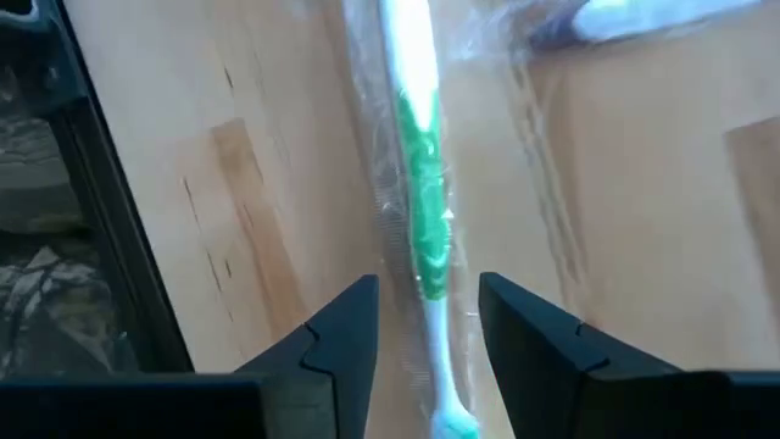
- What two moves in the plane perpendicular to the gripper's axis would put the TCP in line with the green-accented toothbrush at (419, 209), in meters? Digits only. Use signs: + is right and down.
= (-0.005, -0.021)
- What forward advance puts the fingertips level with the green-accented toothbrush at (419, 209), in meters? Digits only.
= 0.005
